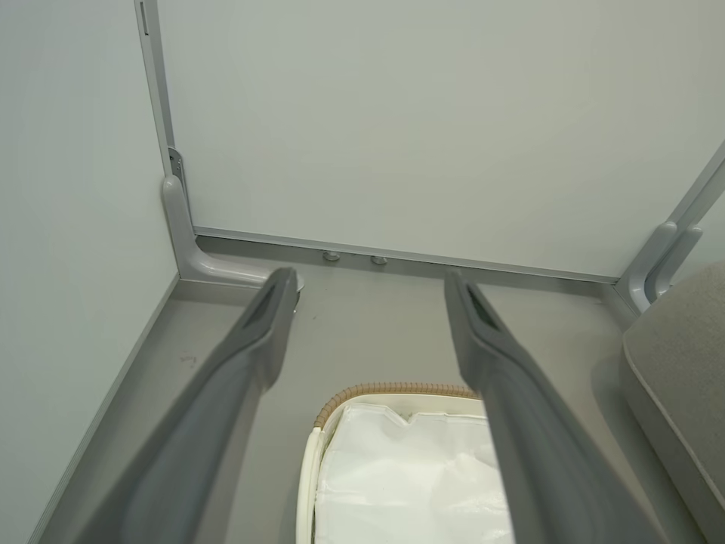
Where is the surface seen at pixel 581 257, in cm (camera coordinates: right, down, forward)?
(47.9, -3.3, 79.1)

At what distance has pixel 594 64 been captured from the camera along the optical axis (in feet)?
1.77

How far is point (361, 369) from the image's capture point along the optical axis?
635 mm

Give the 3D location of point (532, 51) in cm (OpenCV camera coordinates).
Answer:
(25.4, -33.1, 52.8)

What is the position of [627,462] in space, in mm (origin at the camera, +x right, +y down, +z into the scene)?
(420, 303, 574)

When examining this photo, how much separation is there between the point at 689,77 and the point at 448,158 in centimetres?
40.0

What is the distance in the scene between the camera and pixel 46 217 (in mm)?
303

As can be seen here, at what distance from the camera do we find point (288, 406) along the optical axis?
22.21 inches

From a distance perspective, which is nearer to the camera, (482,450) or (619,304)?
(482,450)

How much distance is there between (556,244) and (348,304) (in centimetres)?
45.3

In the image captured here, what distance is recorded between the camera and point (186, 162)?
24.78 inches

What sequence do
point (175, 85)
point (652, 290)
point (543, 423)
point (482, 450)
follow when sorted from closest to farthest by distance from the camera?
point (543, 423) < point (482, 450) < point (175, 85) < point (652, 290)

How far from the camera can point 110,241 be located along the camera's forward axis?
1.340ft

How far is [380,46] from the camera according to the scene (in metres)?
0.52

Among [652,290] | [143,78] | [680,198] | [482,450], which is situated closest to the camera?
[143,78]

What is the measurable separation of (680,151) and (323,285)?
2.340ft

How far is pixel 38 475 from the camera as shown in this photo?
1.093ft

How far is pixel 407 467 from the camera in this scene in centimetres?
46.4

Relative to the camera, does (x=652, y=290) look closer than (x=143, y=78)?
No

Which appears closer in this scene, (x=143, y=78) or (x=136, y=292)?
(x=143, y=78)

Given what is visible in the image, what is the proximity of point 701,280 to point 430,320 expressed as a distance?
1.403 feet

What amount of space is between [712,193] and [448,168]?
53.8 centimetres

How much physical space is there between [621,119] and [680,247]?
1.182 feet
